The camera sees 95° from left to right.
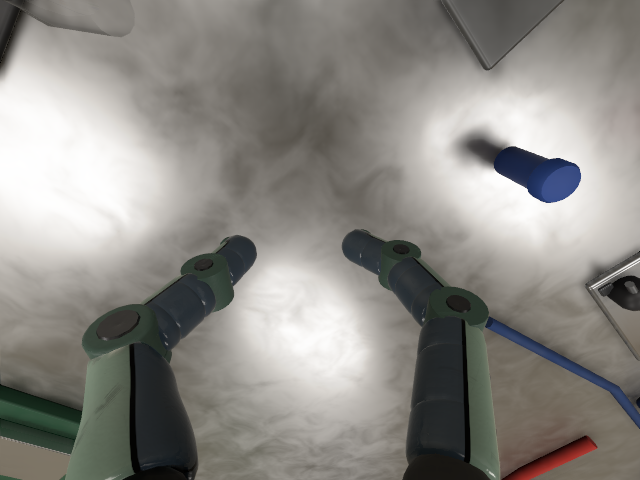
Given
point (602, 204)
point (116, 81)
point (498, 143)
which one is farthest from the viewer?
point (602, 204)

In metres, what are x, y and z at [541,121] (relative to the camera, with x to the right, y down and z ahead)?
(0.191, -0.102, 0.251)

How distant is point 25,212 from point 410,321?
41.5 cm

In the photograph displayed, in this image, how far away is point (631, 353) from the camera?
43.3 cm

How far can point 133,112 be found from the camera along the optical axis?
22.8 centimetres

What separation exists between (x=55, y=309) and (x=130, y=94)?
260 mm

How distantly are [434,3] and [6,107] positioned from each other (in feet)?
1.066

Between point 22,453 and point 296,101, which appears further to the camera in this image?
point 22,453

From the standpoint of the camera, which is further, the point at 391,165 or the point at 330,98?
the point at 391,165

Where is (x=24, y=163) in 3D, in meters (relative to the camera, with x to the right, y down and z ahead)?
(-0.245, -0.064, 0.242)

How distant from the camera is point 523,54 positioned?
0.736 ft

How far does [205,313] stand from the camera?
71mm

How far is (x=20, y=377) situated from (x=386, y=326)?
475 millimetres

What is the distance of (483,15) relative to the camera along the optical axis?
0.667 feet

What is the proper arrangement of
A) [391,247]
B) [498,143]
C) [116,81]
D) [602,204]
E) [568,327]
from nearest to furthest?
[391,247] → [116,81] → [498,143] → [602,204] → [568,327]

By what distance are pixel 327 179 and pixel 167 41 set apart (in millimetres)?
155

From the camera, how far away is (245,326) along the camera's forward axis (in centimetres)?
35.4

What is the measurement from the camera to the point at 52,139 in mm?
234

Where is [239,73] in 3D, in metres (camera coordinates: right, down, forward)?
(-0.060, -0.125, 0.219)

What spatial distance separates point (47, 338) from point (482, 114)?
51.9 cm

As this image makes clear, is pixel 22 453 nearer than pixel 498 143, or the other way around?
pixel 498 143

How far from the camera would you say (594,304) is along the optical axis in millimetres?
374

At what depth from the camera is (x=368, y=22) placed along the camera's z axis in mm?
208
